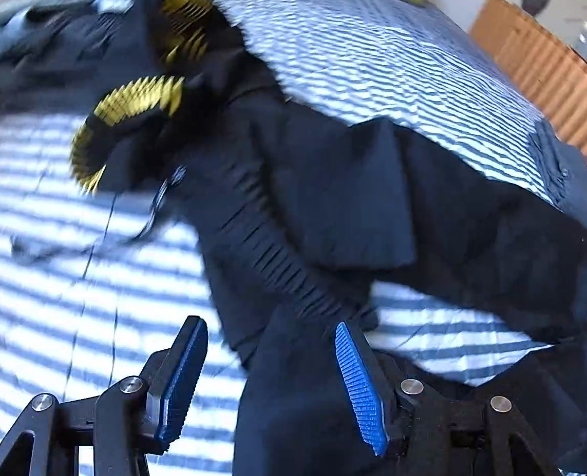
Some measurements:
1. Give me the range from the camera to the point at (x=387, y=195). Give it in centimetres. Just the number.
21.6
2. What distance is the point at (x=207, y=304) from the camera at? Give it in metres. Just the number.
0.200
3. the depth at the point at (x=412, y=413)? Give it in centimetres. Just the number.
6.8
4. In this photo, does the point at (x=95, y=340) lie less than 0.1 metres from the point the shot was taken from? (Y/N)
N
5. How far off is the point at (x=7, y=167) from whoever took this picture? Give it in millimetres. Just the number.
205
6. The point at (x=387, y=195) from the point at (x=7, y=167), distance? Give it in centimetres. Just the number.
33.6
